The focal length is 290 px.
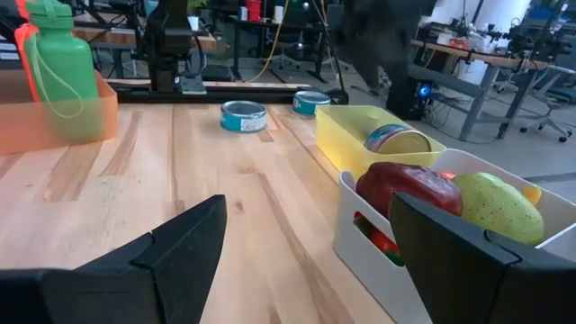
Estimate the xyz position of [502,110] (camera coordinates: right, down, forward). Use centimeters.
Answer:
(262.8, -60.2, 350.6)

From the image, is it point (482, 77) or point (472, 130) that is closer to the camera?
point (482, 77)

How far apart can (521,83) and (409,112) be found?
116.3 cm

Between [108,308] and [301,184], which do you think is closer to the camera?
[108,308]

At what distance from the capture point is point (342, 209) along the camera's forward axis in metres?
0.27

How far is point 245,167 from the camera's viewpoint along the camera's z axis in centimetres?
42.5

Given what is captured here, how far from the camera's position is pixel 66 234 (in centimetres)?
27.6

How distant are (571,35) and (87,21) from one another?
4191 mm

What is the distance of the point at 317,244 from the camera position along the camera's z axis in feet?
1.00

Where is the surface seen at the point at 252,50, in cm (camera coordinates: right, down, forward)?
(-50.5, -163.3, 436.8)

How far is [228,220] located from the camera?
323 millimetres

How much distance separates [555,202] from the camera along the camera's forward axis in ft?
0.91

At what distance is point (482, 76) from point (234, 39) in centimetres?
298.8

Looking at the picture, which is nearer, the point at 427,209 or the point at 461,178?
the point at 427,209

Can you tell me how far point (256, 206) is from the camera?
349 millimetres

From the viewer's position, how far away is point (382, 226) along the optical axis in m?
0.22

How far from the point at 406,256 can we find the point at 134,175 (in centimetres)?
36.5
